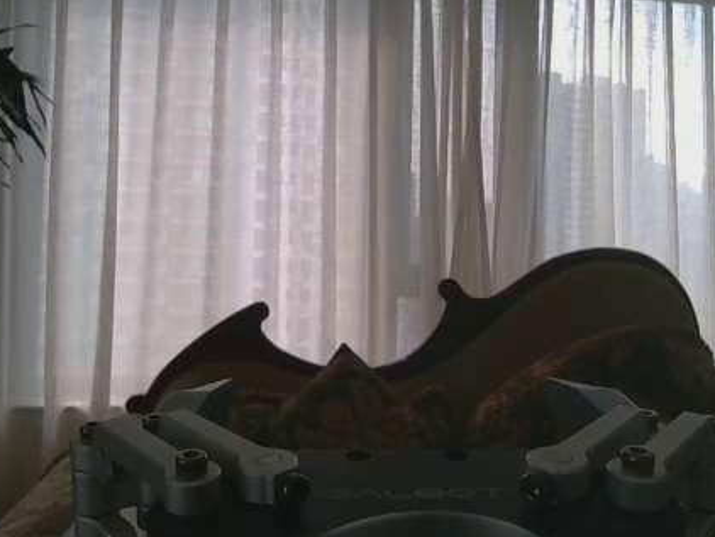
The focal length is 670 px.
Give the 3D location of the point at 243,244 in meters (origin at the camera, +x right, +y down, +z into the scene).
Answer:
(-0.419, -0.090, 2.429)

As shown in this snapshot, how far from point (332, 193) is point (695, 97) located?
1573mm

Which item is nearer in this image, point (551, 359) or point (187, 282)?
point (551, 359)

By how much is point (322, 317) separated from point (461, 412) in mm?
857

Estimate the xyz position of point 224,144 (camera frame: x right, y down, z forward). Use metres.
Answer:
(-0.488, -0.456, 2.414)

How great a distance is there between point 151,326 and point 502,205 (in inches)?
54.79

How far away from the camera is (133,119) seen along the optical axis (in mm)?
2362

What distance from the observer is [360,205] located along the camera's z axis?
2495mm

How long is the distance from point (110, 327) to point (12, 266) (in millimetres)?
398

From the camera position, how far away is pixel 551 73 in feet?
8.620

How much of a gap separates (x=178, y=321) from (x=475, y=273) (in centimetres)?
111.4

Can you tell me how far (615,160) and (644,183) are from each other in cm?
15.6

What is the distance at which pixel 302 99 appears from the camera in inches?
96.77

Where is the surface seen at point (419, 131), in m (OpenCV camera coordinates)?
(0.235, -0.529, 2.529)

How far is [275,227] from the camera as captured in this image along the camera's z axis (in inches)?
96.33

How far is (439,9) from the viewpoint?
8.340 feet

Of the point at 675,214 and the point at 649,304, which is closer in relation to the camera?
the point at 649,304

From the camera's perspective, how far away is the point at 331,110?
2.476 metres

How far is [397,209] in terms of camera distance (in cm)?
251.8

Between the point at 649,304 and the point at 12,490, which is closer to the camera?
the point at 649,304

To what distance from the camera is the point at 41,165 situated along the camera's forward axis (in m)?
2.318
